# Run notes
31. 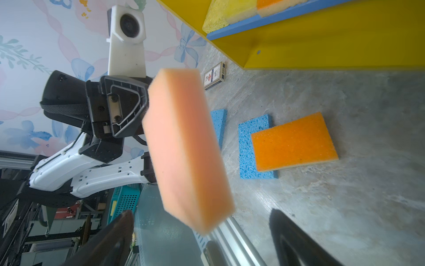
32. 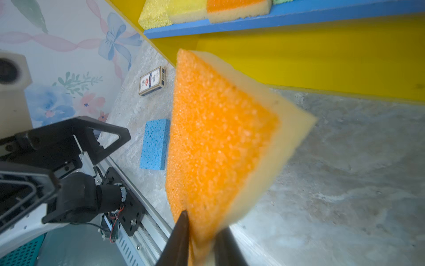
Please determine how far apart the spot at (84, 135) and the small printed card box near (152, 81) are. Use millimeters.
270
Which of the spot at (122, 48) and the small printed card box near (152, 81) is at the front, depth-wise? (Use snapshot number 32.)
small printed card box near (152, 81)
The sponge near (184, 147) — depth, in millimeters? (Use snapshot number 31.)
91
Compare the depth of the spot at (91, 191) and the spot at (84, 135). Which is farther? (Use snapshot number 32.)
spot at (91, 191)
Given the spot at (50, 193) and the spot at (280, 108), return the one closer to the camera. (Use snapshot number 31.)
spot at (280, 108)
